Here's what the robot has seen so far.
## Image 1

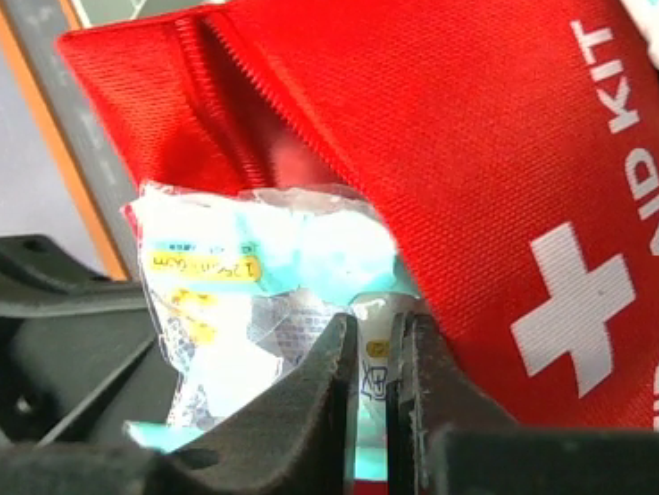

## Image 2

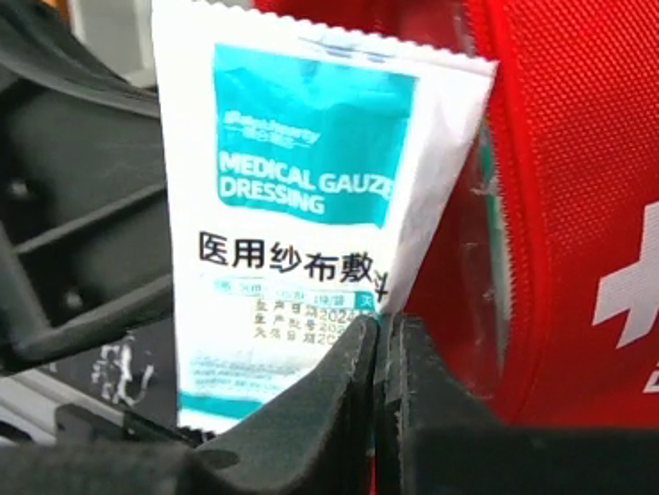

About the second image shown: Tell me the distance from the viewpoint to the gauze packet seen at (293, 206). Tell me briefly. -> Looks like 134 mm.
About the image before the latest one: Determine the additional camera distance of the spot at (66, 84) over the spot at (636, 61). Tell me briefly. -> Around 390 mm deeper.
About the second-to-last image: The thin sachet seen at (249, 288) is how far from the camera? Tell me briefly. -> About 147 mm from the camera.
